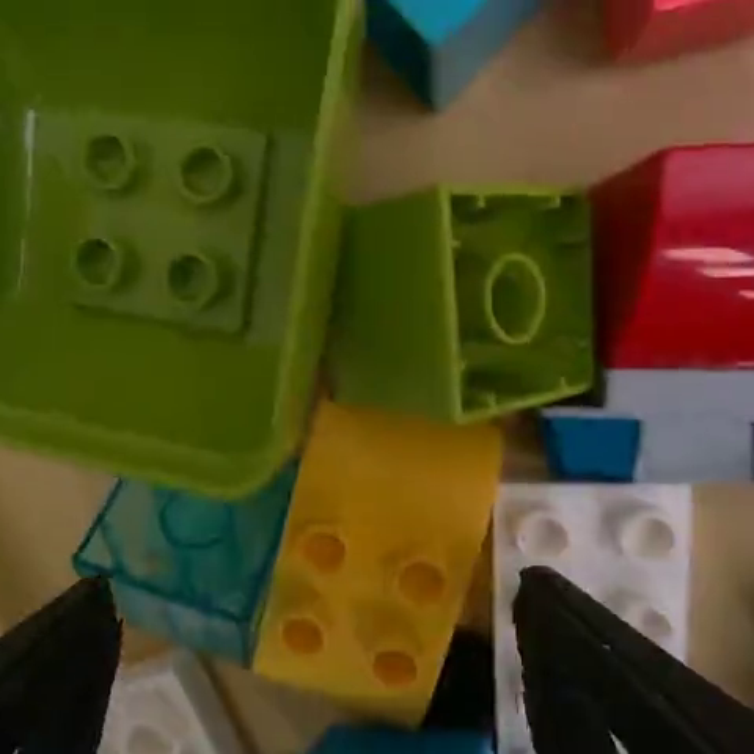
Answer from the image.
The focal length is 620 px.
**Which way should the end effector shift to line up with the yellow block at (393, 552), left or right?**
Right.

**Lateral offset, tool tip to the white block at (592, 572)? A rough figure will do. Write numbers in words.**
Right forty-nine millimetres.

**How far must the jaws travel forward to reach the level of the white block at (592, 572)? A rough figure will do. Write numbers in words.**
Twelve millimetres.

